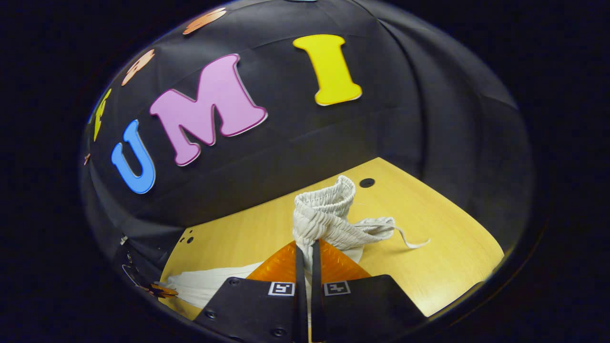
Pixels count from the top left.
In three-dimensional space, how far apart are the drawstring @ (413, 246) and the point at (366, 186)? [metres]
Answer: The estimated distance from the point at (366, 186) to the drawstring @ (413, 246) is 0.282 m.
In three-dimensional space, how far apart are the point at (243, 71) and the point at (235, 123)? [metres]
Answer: The estimated distance from the point at (235, 123) to the point at (243, 71) is 0.185 m.
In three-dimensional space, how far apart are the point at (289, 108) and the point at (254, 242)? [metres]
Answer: The estimated distance from the point at (254, 242) to the point at (289, 108) is 0.466 m.
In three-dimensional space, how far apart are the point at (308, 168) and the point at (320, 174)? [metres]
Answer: The estimated distance from the point at (320, 174) to the point at (308, 168) is 0.057 m.
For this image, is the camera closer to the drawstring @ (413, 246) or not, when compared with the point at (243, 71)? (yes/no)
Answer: Yes
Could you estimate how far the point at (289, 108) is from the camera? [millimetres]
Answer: The depth of the point at (289, 108) is 408 mm.
